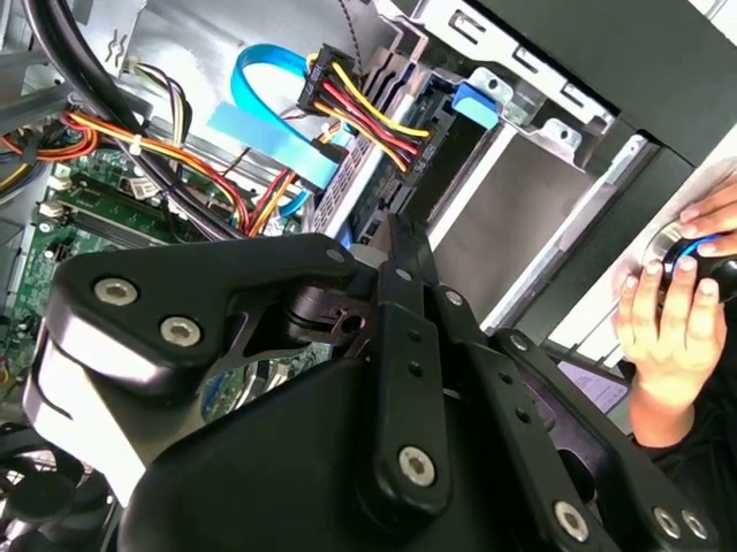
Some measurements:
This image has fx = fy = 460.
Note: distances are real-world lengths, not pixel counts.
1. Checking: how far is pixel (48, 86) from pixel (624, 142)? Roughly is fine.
29 cm.
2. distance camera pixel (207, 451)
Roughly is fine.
6 cm.
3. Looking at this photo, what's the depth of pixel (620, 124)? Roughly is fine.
16 cm.
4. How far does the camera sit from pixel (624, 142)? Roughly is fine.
16 cm.
